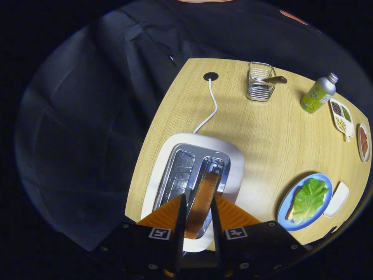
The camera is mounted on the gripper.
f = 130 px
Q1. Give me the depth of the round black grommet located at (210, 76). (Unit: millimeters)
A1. 426 mm.

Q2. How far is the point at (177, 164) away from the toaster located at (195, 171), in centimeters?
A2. 4 cm.

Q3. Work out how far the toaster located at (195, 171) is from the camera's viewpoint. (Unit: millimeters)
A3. 178 mm.

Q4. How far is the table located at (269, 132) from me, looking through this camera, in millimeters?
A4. 300 mm.

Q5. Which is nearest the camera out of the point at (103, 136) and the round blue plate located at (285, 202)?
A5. The round blue plate located at (285, 202).

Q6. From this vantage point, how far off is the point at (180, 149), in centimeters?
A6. 19 cm.

